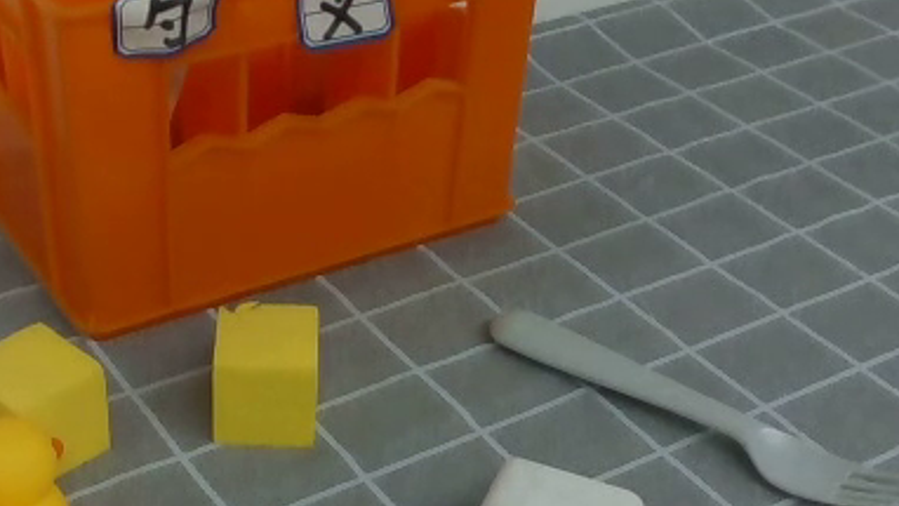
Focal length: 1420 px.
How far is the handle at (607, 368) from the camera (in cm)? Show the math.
Physical span ≈ 10.4 cm
Endpoints: (495, 320), (750, 430)
Span in the image = √((750 - 495)² + (430 - 320)²) = 278 px
Distance from the camera = focal length × physical span / span in the image = 1420 × 10.4 / 278 = 53.1 cm
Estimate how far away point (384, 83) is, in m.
0.54
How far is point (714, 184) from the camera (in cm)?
63.6
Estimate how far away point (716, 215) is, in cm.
61.6
